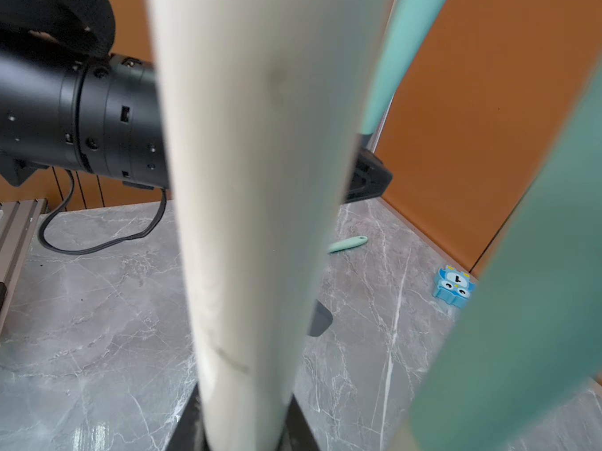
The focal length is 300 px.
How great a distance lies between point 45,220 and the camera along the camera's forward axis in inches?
17.91

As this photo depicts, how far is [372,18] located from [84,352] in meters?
0.419

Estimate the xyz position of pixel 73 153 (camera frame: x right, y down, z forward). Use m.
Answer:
(-0.101, -0.030, 0.115)

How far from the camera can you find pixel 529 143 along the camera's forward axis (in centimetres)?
52.5

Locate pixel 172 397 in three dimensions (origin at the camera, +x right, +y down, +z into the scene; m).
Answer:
(-0.143, 0.177, 0.307)

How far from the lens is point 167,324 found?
14.52 inches

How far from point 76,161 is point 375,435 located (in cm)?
36.9

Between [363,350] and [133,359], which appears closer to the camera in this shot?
[133,359]

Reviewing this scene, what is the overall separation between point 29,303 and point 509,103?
761mm

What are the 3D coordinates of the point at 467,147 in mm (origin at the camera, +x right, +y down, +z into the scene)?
(285, -129, 602)

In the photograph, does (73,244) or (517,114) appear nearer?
(73,244)

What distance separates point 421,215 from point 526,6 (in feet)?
1.137

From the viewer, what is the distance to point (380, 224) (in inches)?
26.03

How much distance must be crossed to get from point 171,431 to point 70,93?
30.7 centimetres

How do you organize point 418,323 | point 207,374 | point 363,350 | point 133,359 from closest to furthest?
point 207,374 < point 133,359 < point 363,350 < point 418,323

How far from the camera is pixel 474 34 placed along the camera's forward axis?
56.7 cm

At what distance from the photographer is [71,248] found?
424 millimetres

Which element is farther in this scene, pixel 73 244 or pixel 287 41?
pixel 73 244

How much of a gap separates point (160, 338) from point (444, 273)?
1.498 feet

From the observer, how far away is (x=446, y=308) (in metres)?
0.513

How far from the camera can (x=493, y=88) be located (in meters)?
0.555

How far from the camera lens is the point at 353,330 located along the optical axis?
1.436 feet

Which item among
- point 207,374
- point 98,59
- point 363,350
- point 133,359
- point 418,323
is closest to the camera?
point 207,374
